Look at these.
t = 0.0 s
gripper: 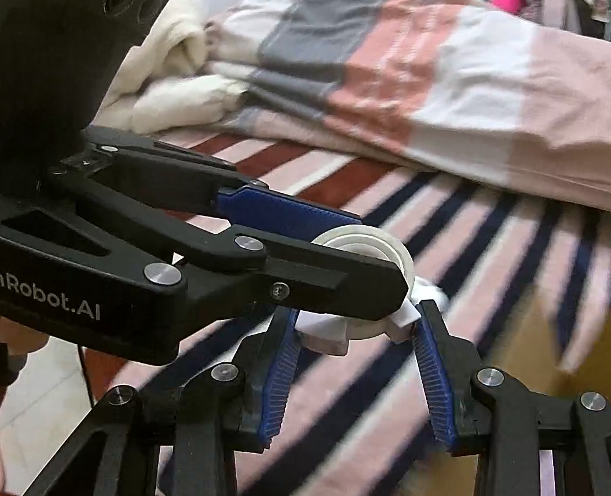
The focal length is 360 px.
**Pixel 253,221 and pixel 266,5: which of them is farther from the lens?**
Pixel 266,5.

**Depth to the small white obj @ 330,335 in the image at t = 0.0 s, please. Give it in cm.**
10.7 cm.

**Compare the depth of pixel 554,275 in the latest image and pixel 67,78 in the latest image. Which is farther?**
Pixel 554,275 in the latest image.

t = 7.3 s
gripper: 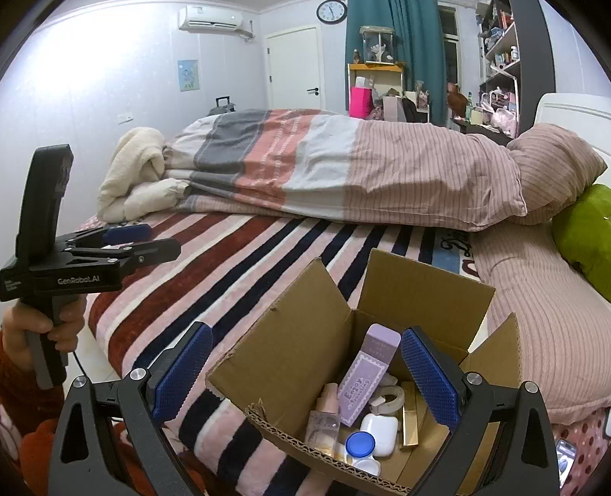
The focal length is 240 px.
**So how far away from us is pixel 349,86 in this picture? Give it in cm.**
229.1 cm.

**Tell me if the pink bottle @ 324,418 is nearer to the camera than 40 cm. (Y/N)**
Y.

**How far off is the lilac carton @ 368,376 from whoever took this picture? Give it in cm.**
22.1 cm.

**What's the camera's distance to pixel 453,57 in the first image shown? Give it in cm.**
47.9 cm.

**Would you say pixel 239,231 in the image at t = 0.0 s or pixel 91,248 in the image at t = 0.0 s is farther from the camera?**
Pixel 239,231 in the image at t = 0.0 s.

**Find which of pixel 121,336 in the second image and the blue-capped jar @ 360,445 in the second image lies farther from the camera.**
Pixel 121,336 in the second image.

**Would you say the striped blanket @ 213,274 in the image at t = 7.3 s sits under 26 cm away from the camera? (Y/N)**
N.

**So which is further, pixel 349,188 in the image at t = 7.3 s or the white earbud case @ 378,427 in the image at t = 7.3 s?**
Pixel 349,188 in the image at t = 7.3 s.

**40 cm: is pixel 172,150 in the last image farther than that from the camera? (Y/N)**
Y.

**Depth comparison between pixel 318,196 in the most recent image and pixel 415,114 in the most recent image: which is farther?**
Pixel 415,114 in the most recent image.

